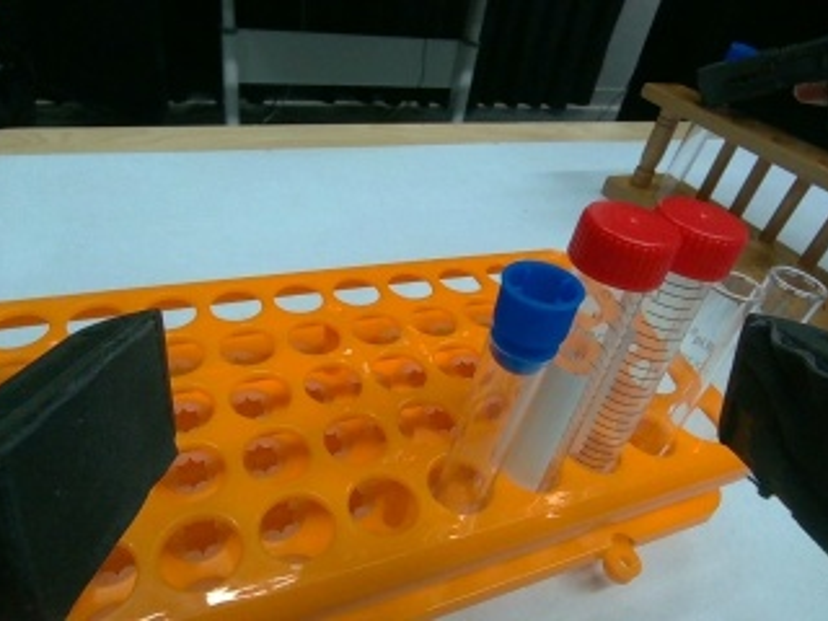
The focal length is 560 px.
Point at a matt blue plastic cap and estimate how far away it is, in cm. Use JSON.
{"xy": [539, 298], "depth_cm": 11.1}
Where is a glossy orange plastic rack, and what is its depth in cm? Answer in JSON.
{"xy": [291, 526], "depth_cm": 14.3}
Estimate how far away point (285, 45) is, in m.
1.631
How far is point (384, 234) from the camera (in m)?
0.347
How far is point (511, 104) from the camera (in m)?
2.542
